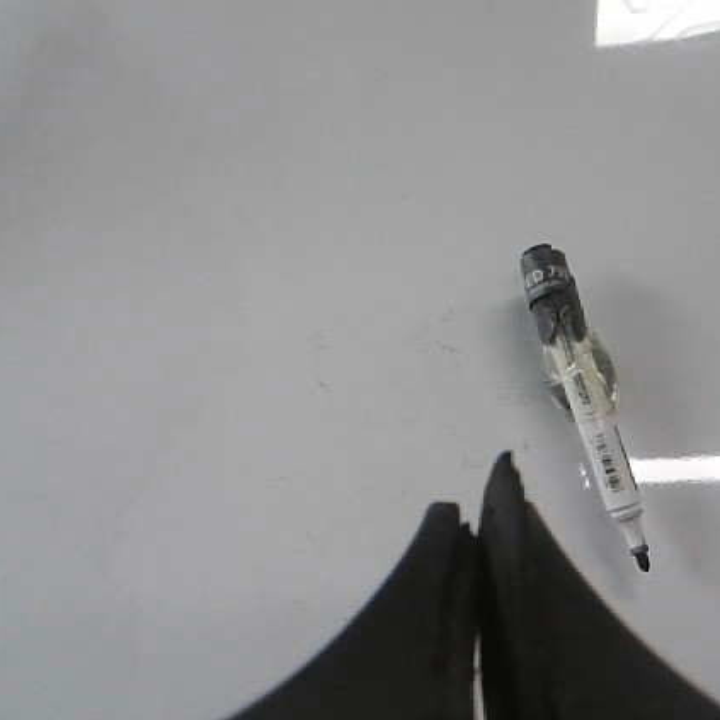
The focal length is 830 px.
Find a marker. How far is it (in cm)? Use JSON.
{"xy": [579, 366], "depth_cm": 33.5}
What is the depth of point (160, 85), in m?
0.40
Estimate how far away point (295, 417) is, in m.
0.36
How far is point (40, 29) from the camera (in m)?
0.41
